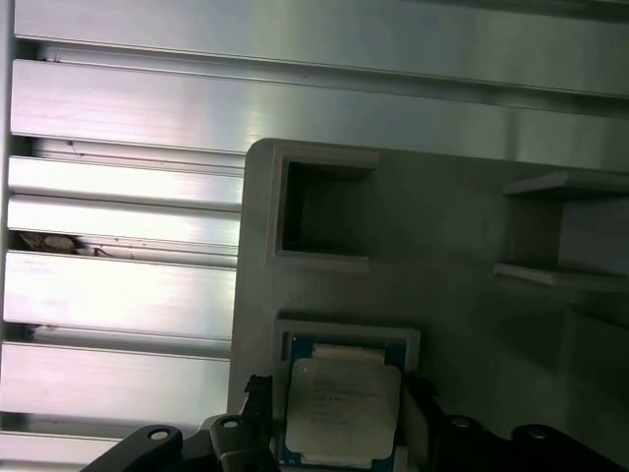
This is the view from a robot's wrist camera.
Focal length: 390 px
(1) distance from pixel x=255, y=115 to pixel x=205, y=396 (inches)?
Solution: ~4.8 inches
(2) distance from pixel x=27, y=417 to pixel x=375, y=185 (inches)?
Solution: ~7.2 inches
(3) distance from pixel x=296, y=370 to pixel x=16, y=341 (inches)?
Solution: ~4.9 inches
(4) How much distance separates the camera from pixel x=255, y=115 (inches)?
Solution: ~6.4 inches
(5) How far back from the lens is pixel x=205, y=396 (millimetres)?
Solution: ~169 millimetres
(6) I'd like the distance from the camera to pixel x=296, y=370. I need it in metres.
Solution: ~0.148 metres
